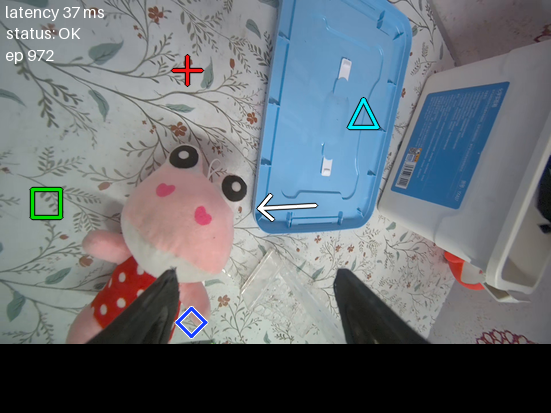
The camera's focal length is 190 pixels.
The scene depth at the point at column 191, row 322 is 11 in.
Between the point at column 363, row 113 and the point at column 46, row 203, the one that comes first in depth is the point at column 46, row 203.
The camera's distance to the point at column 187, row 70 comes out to 8 in.
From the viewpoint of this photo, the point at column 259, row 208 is 11 in away.
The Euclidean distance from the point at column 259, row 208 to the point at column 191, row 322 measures 7 in.
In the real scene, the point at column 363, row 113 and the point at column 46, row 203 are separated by 16 in, point to point.
